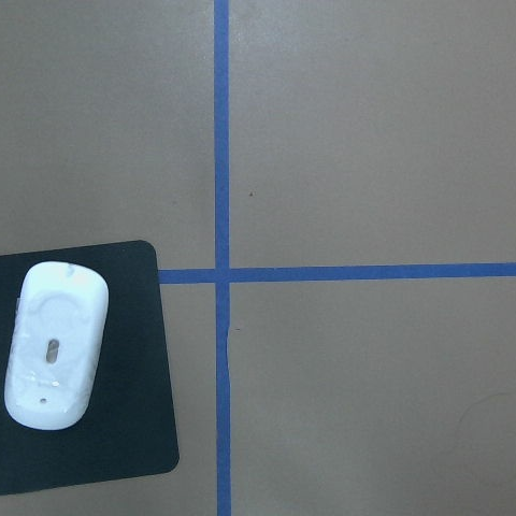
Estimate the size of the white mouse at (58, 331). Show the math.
Actual span ≈ 10.8 cm
Edge pixels: (41, 429), (70, 263)
Apparent span = √((70 - 41)² + (429 - 263)²) = 169 px
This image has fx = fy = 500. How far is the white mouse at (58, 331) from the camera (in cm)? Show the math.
Distance from the camera = focal length · actual span / apparent span = 500 · 10.8 / 169 = 32.0 cm
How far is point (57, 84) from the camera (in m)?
0.337
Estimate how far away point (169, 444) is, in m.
0.350
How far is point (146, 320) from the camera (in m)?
0.346
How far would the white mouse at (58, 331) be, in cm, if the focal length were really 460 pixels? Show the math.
Distance from the camera = focal length · actual span / apparent span = 460 · 10.8 / 169 = 29.4 cm
